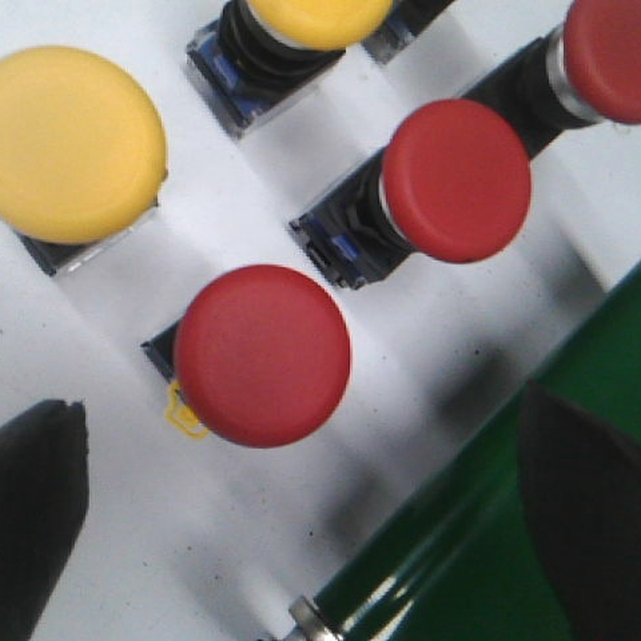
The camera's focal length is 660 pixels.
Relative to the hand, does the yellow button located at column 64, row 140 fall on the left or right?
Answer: left
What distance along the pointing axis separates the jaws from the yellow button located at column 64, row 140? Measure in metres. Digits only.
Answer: 0.033
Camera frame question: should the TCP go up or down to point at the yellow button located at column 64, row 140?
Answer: up
